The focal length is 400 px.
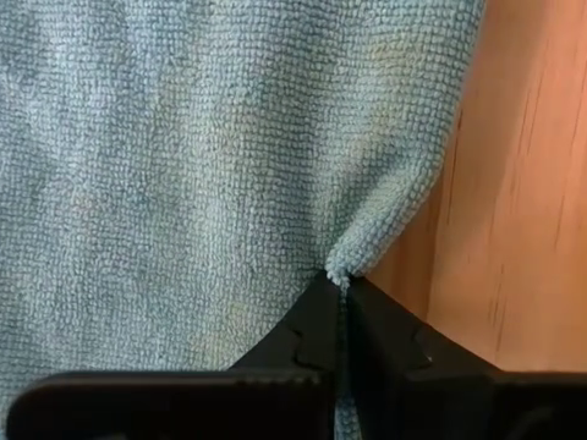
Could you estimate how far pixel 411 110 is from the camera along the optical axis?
0.289 feet

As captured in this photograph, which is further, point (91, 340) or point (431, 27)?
point (91, 340)

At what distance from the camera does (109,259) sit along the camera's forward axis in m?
0.11

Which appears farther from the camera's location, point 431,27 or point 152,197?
point 152,197

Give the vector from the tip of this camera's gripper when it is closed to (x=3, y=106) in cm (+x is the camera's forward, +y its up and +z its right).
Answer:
(0.0, 5.1, -9.3)

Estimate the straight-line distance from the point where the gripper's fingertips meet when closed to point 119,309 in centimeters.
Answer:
6.3

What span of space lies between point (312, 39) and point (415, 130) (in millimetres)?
33

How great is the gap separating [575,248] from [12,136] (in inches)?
5.73

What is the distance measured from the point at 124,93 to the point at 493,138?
0.09 metres

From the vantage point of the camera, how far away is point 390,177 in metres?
0.09

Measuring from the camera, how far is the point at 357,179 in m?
0.09

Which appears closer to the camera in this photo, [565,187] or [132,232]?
[565,187]

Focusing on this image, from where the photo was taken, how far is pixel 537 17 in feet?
0.27

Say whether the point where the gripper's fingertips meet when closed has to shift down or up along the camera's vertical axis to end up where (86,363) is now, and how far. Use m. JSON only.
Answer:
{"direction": "down", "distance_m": 0.020}

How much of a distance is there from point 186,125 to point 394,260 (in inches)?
2.45

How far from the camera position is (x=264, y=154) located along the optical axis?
0.10 meters

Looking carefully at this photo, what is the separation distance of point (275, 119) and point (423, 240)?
46mm

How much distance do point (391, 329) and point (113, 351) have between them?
0.263ft

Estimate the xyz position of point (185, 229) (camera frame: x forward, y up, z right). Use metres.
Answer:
(0.105, -0.002, -0.028)

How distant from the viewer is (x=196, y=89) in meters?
0.10

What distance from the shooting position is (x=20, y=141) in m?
0.11

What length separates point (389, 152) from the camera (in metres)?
0.09

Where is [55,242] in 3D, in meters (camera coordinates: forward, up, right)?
(0.110, -0.006, -0.065)

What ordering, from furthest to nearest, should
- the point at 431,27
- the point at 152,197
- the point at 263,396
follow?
the point at 152,197, the point at 431,27, the point at 263,396

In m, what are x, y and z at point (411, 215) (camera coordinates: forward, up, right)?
(0.091, 0.001, 0.027)

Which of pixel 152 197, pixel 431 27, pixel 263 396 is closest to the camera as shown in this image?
pixel 263 396

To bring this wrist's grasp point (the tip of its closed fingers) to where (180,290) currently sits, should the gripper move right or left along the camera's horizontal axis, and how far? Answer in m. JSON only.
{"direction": "left", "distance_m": 0.045}
